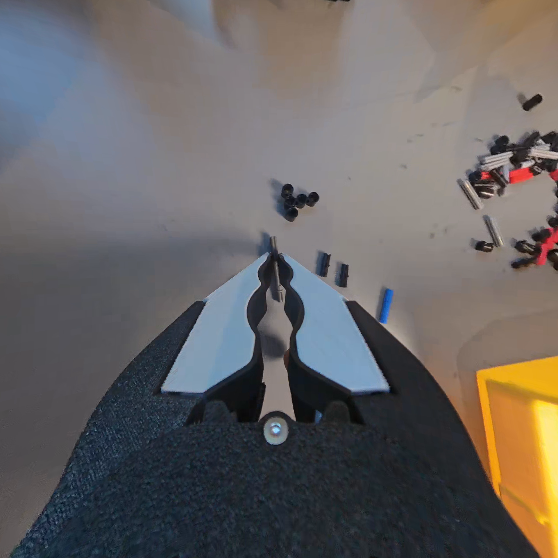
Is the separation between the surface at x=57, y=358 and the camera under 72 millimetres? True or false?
False.
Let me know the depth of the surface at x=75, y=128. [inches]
5.9 inches.
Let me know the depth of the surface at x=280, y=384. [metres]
0.155 metres.
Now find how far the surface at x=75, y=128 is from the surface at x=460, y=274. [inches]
11.0 inches.
